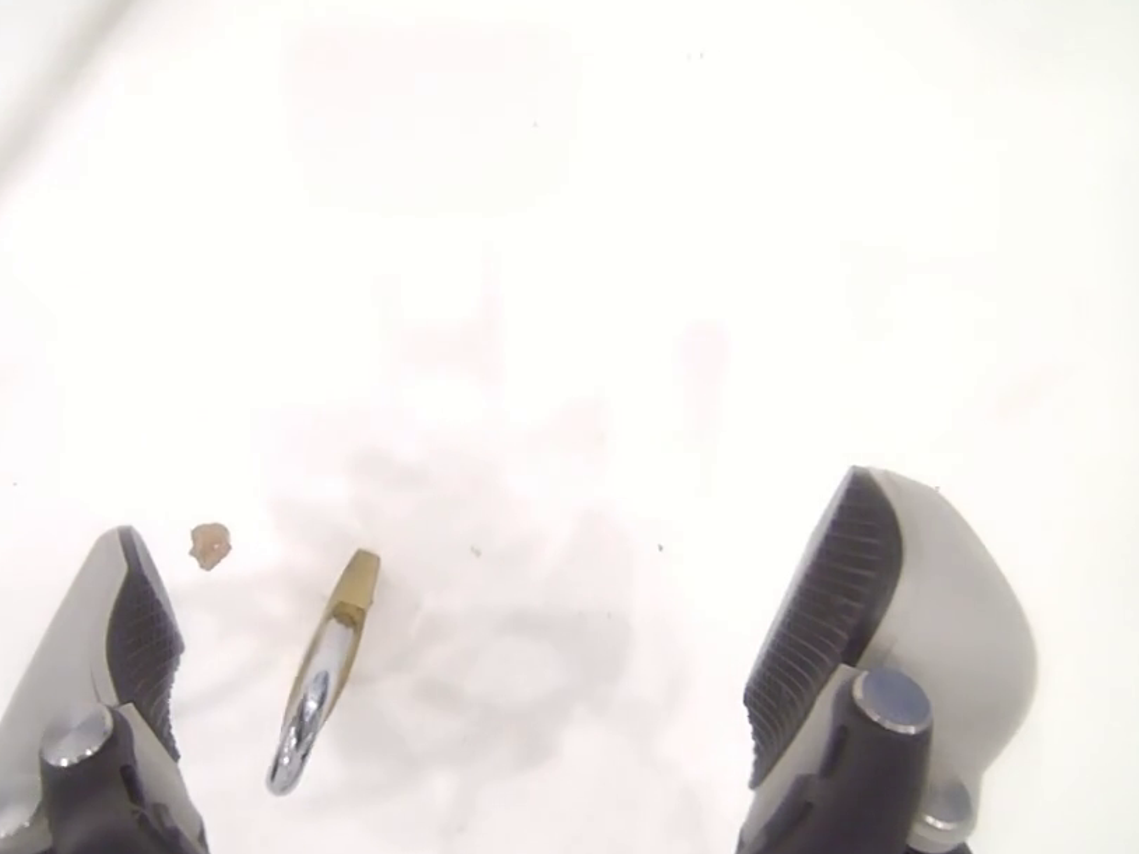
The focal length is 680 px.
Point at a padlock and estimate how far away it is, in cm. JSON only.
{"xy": [322, 668], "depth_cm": 14.5}
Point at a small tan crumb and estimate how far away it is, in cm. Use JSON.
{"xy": [211, 545], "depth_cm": 18.8}
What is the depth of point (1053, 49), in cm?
15.4
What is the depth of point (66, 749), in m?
0.08
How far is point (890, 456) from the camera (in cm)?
18.4
